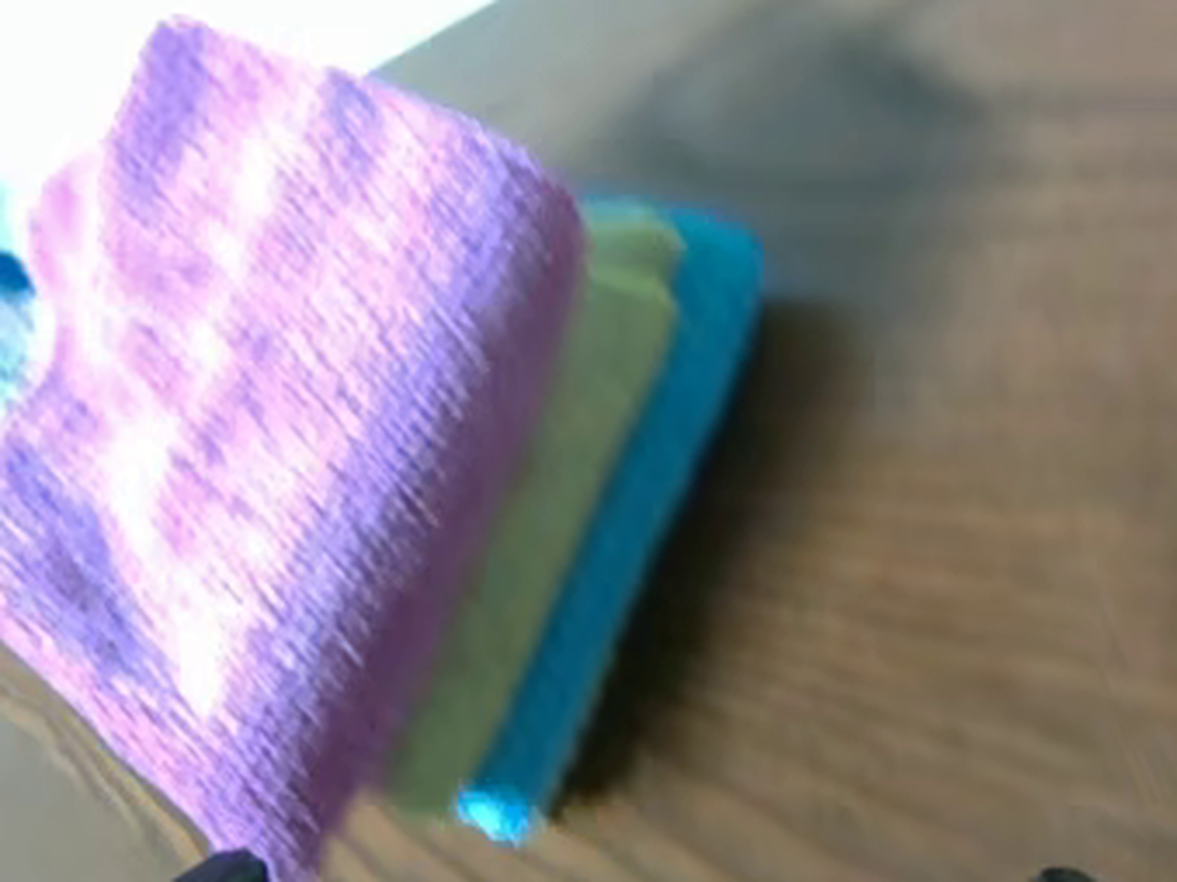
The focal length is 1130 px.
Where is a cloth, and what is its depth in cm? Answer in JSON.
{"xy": [210, 526], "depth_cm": 18.9}
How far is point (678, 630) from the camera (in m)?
0.23
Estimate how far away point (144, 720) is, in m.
0.19
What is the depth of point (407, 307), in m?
0.17
